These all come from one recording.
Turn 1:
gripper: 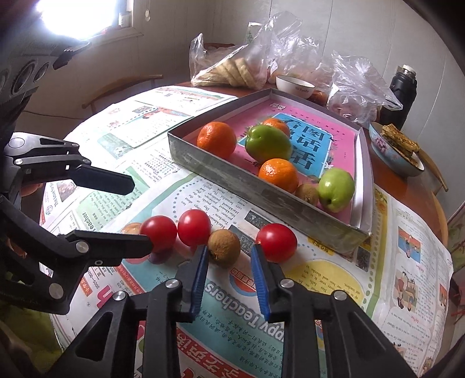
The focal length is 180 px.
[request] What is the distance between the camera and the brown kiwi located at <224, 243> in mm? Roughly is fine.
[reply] About 122 mm
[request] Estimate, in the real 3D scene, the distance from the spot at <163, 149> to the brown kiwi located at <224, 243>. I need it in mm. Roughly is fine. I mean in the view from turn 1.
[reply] About 169 mm
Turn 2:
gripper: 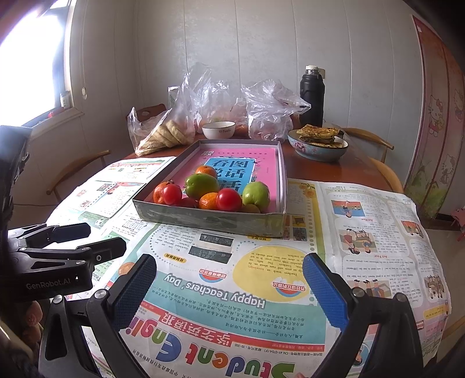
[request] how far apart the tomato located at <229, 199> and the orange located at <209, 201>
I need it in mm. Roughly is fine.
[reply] About 34 mm
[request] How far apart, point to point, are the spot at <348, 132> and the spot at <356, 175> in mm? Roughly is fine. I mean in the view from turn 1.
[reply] About 152 mm
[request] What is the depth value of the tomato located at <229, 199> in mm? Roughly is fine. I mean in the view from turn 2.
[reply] About 211 mm
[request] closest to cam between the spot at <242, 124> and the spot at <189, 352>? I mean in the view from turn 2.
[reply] The spot at <189, 352>
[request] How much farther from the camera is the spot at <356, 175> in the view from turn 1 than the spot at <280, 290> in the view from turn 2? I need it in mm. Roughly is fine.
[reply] 48 mm
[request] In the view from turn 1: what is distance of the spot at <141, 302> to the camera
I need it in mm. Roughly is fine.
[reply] About 67 mm
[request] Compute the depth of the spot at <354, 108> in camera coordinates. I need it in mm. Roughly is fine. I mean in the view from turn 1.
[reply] About 320 mm
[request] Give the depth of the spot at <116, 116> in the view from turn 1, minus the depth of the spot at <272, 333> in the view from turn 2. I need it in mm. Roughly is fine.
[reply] 174 mm
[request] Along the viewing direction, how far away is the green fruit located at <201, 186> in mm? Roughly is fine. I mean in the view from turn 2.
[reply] About 260 mm
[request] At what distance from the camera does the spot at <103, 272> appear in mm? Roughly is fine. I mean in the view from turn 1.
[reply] About 114 mm
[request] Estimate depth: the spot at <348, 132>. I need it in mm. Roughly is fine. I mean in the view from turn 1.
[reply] About 296 mm
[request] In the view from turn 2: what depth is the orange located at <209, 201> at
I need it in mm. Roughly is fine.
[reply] About 232 mm
